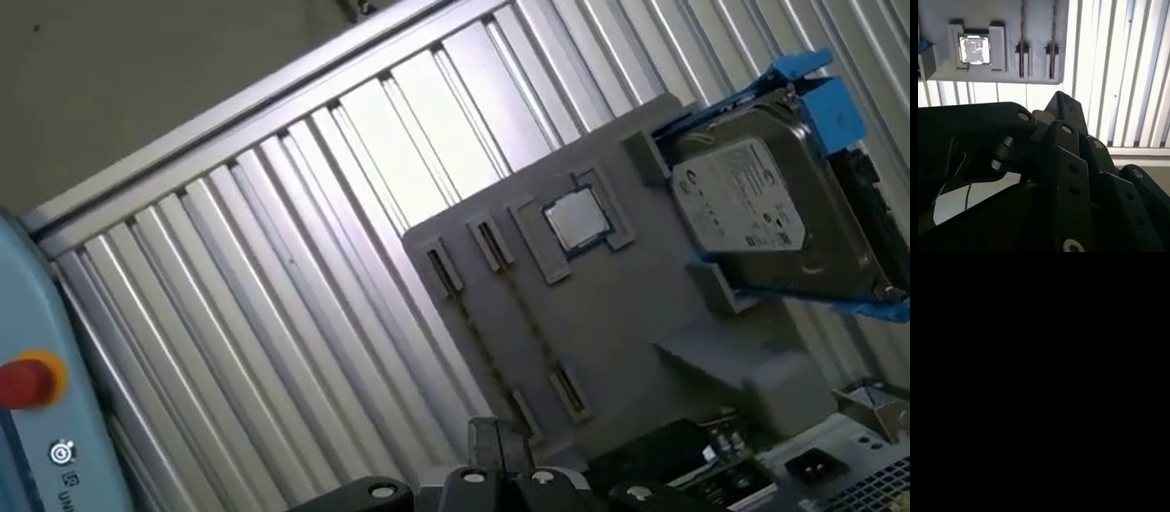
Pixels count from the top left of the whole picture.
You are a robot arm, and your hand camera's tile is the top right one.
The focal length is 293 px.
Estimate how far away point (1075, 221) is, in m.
0.071
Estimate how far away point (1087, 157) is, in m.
0.116
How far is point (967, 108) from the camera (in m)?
0.099
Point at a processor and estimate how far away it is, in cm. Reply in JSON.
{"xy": [974, 50], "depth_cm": 34.1}
